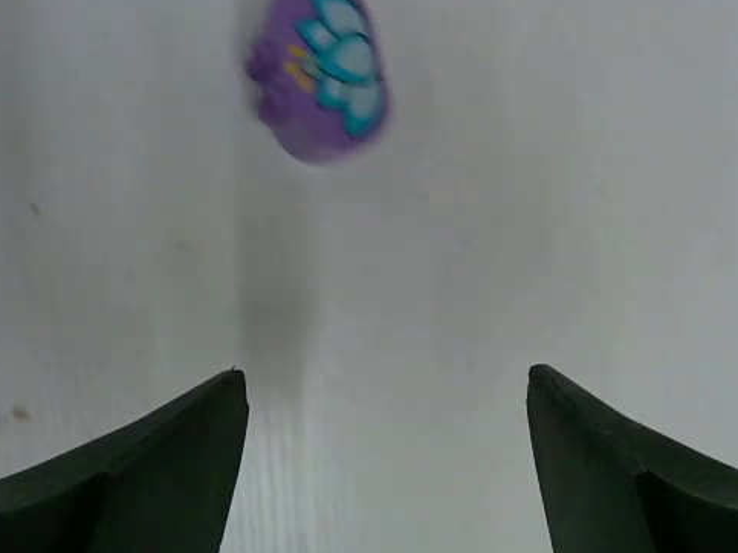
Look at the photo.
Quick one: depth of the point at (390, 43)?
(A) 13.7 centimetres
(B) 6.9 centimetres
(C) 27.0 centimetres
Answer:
(C)
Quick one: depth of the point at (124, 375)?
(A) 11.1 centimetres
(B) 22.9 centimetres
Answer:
(B)
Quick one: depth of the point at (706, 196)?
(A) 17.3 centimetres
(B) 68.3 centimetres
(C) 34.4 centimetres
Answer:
(C)
